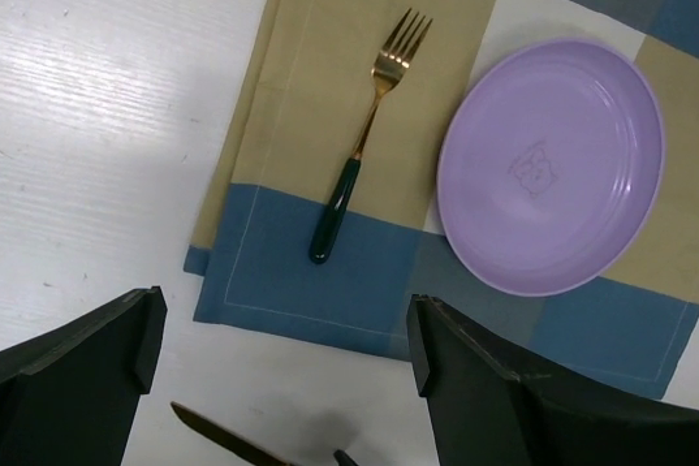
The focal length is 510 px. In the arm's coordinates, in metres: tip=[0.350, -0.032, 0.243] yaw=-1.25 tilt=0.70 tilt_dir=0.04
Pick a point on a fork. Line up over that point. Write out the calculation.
Fork: pixel (337, 210)
Going straight down, the gripper lands at: (224, 203)
Gap right in the image: about 0.083 m
Gap up in the image: about -0.007 m
Image right, in the arm's axes = (cos(yaw), sin(yaw)) = (cos(-1.25), sin(-1.25)) = (0.315, -0.949)
Image up, in the arm's axes = (-sin(yaw), cos(yaw)) = (0.949, 0.315)
Move = gap right * image right + gap up * image up = 0.083 * (0.315, -0.949) + (-0.007) * (0.949, 0.315) = (0.020, -0.081) m
Target = tip + move = (0.350, -0.032) + (0.020, -0.081) = (0.370, -0.113) m
Length of the move = sqrt(0.020^2 + (-0.081)^2) = 0.083 m
Lined up before the move (within 0.02 m)? 0.083 >= 0.02, so no
